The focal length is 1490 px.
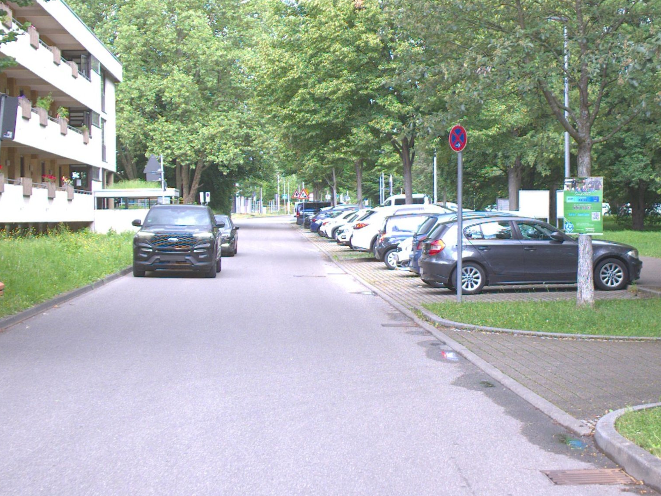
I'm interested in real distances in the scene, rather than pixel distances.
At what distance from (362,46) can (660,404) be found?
33.5 meters

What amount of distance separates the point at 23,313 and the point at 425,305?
285 inches

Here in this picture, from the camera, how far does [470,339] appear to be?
60.8 ft

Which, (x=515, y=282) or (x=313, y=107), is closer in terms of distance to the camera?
(x=515, y=282)

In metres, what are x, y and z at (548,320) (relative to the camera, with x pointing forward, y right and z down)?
(20.19, 2.95, 0.98)

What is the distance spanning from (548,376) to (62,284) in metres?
12.3

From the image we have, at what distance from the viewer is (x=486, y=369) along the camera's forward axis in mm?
15332

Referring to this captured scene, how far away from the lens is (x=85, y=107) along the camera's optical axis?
7392 centimetres

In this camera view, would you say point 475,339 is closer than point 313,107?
Yes

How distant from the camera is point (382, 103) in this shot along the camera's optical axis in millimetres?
48161

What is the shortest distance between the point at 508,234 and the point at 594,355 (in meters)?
11.7

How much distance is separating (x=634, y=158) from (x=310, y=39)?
33612 millimetres

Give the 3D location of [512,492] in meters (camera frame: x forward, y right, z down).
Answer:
(8.62, 1.05, 1.40)

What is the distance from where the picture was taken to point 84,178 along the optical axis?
65.1 m

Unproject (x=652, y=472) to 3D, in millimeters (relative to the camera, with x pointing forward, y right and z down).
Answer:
(8782, 1892, 1313)

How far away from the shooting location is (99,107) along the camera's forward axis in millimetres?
77196

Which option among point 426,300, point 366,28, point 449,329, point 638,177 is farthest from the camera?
point 638,177

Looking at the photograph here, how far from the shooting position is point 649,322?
19852mm

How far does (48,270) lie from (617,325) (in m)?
11.2

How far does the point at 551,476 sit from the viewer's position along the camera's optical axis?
9231 millimetres

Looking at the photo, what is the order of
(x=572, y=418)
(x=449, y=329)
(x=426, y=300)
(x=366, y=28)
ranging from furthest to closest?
(x=366, y=28) > (x=426, y=300) > (x=449, y=329) > (x=572, y=418)

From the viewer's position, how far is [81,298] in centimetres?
2583

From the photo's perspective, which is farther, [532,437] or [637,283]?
[637,283]
